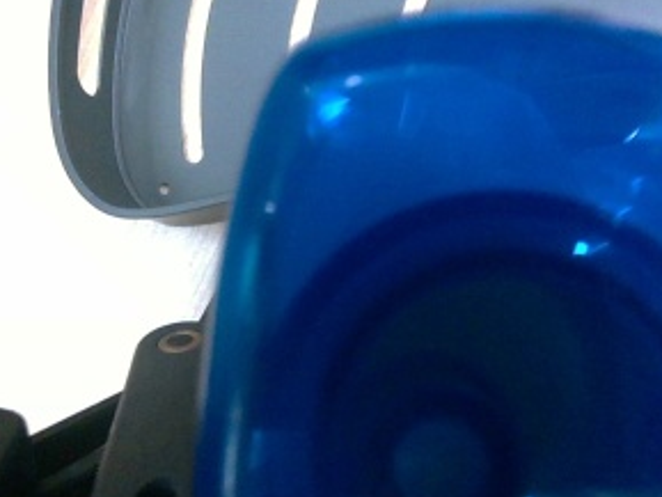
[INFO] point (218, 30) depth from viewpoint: 192 millimetres.
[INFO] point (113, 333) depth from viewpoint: 197 millimetres.
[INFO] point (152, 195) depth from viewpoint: 193 millimetres.
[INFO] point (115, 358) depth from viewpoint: 197 millimetres.
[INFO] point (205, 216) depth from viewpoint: 173 millimetres.
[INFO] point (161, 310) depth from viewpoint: 195 millimetres.
